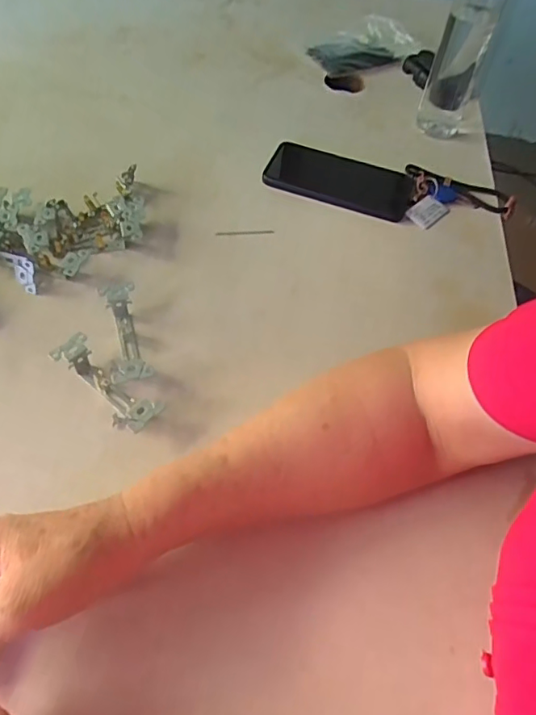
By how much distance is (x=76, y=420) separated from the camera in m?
0.412

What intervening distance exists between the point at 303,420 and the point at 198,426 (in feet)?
0.355

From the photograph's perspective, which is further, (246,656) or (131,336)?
(131,336)

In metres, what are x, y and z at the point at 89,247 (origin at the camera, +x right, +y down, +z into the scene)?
(-0.179, -0.110, 0.517)

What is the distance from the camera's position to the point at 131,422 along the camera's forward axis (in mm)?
388

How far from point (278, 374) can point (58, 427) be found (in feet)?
0.599

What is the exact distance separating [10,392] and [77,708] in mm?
233

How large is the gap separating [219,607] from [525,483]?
0.834 feet

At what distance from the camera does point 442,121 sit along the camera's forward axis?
681 millimetres

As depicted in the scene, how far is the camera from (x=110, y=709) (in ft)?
1.004

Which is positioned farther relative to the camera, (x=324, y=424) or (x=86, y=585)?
(x=324, y=424)

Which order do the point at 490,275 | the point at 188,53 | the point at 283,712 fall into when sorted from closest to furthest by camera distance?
the point at 283,712 < the point at 490,275 < the point at 188,53

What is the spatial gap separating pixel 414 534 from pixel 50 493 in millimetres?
265

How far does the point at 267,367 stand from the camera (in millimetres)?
449

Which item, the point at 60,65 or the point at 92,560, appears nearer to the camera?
the point at 92,560

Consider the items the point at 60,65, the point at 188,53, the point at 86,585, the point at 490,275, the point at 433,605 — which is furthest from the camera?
the point at 188,53

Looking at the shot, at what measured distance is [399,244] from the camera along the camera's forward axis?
549 mm

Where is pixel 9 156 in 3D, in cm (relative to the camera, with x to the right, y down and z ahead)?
(-28.6, -22.3, 57.1)

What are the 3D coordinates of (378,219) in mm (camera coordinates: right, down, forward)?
(123, -152, 570)

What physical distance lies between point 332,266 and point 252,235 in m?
0.093

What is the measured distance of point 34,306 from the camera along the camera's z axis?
0.472 meters

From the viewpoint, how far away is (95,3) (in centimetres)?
82.1

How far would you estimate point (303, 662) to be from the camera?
32.9cm
